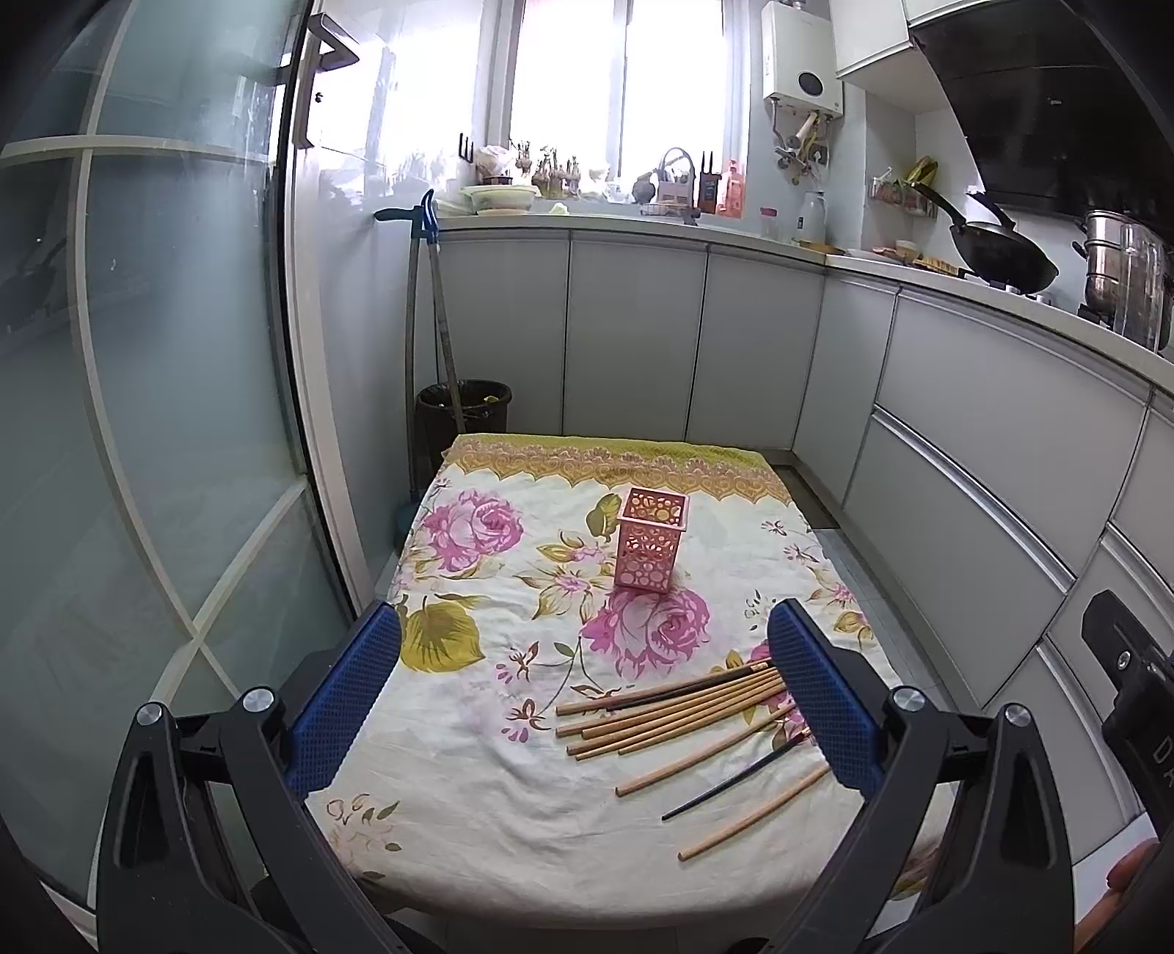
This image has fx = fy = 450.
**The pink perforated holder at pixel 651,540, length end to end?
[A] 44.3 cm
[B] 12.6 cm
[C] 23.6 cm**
B

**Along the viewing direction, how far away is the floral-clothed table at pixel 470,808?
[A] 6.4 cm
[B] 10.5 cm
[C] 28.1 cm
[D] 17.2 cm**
C

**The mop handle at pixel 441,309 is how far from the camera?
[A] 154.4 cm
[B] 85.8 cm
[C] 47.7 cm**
B

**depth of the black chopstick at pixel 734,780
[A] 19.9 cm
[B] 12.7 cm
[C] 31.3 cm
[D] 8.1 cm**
C

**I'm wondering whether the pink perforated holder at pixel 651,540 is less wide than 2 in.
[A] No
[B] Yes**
A

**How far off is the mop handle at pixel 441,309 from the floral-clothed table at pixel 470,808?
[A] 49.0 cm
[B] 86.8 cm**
B

